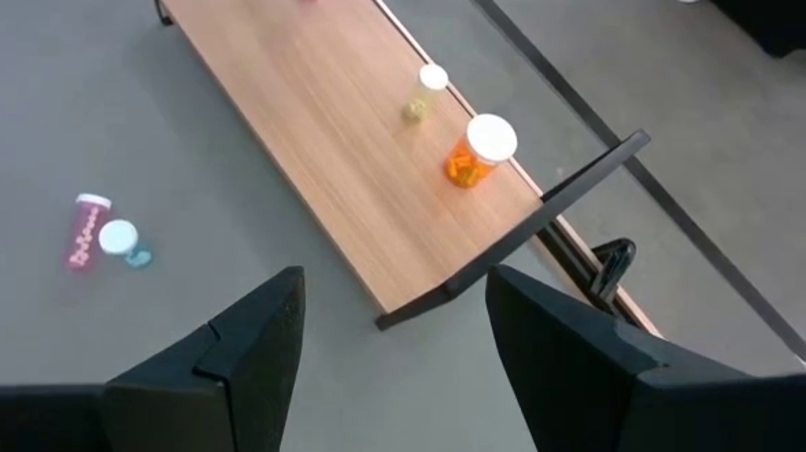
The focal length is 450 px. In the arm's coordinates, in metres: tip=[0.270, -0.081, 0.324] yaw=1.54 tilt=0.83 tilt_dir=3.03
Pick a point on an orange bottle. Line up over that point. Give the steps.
Orange bottle: pixel (473, 154)
Going straight down, the gripper lands at: (346, 398)
Error right in the image: about 0.097 m
Error up in the image: about 0.182 m
Image right, in the arm's axes = (cos(yaw), sin(yaw)) = (cos(1.54), sin(1.54)) = (0.031, 1.000)
Image up, in the arm's axes = (-sin(yaw), cos(yaw)) = (-1.000, 0.031)
Move = error right * image right + error up * image up = 0.097 * (0.031, 1.000) + 0.182 * (-1.000, 0.031) = (-0.179, 0.103) m
Target = tip + move = (0.270, -0.081) + (-0.179, 0.103) = (0.091, 0.022) m
Distance to move = sqrt((-0.179)^2 + 0.103^2) = 0.207 m
Lined up already (within 0.02 m)? 0.207 >= 0.02, so no
